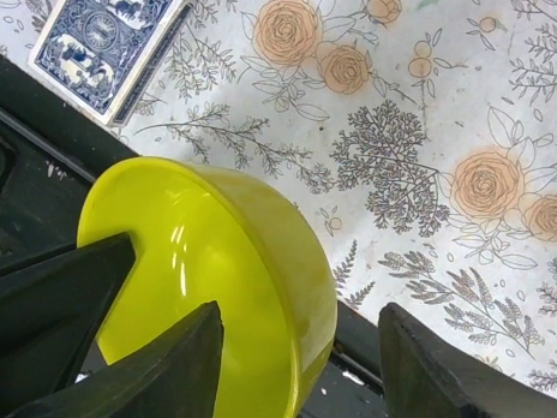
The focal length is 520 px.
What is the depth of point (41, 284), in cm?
18.7
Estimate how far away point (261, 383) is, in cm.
19.4
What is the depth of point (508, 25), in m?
0.28
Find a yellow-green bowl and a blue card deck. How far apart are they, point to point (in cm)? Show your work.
Yellow-green bowl: pixel (227, 245), depth ≈ 21.2 cm
Blue card deck: pixel (118, 17), depth ≈ 29.8 cm
Difference in the image plane ≈ 15.3 cm
Depth difference = 29.8 - 21.2 = 8.6 cm
Distance = sqrt(difference in the image plane^2 + depth difference^2) = sqrt(15.3^2 + 8.6^2) = 17.6 cm
